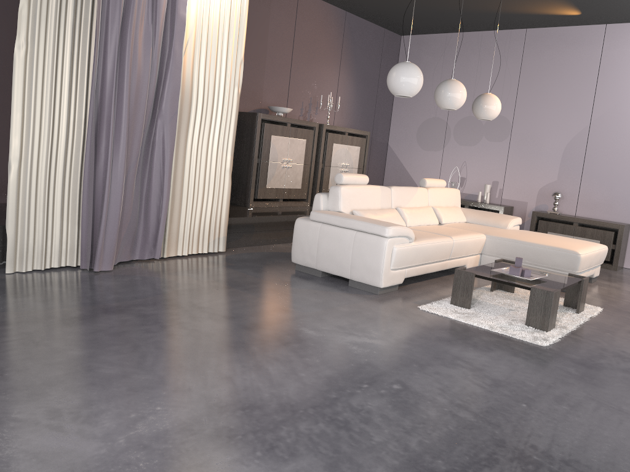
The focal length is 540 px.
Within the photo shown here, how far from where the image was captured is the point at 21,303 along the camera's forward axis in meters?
3.04

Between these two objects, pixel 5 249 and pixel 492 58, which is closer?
pixel 5 249

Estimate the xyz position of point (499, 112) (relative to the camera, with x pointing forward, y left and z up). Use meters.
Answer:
(5.89, -1.99, 1.05)

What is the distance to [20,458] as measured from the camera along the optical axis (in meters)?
1.66

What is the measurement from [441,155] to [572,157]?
1876 mm

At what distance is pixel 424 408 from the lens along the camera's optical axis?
2.30m

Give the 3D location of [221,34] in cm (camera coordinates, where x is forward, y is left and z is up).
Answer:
(461, 79, 148)

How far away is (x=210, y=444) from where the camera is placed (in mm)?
1854

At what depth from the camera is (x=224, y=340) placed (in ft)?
9.29

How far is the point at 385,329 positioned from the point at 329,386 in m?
0.95

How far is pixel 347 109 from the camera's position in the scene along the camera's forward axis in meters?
7.98

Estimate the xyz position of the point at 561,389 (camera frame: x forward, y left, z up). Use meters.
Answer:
(2.67, -1.21, -0.88)

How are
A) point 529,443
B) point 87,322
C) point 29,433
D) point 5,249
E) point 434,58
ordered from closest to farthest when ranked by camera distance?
point 29,433 < point 529,443 < point 87,322 < point 5,249 < point 434,58

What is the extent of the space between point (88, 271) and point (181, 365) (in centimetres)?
174

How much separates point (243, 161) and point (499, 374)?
415 cm

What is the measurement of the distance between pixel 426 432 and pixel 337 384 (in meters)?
0.48

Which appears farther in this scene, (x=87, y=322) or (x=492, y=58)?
(x=492, y=58)

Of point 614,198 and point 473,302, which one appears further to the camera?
point 614,198

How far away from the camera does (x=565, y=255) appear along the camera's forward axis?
16.2 ft

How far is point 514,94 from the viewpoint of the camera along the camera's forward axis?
25.0ft

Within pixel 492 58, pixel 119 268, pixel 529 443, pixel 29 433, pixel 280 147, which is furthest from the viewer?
pixel 492 58

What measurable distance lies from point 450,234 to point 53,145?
334 centimetres

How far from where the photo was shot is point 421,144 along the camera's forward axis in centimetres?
855
